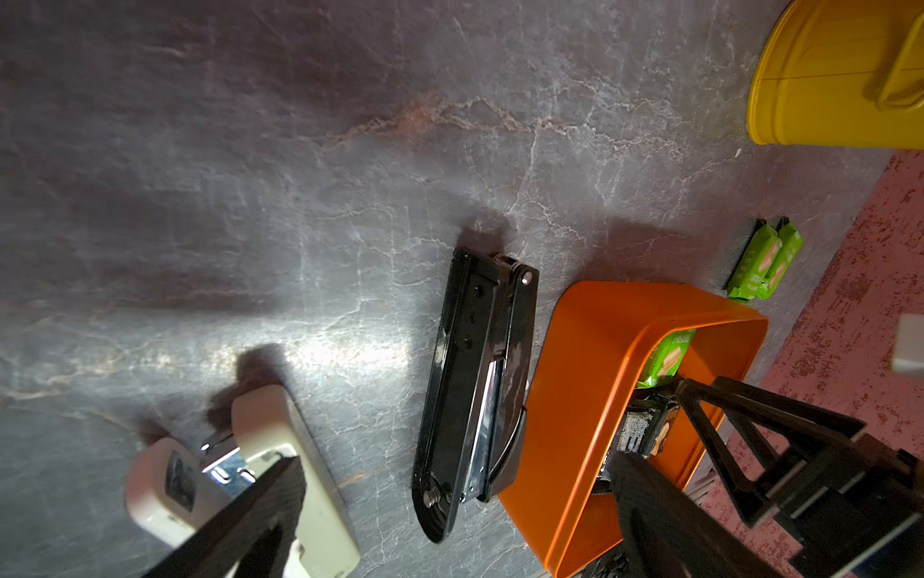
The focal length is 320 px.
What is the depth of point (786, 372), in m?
0.586
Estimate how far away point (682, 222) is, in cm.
25.0
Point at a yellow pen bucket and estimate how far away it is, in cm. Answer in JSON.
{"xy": [840, 74], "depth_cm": 19.4}
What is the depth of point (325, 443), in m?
0.157
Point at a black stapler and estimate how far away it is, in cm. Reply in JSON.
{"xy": [480, 380], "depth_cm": 15.6}
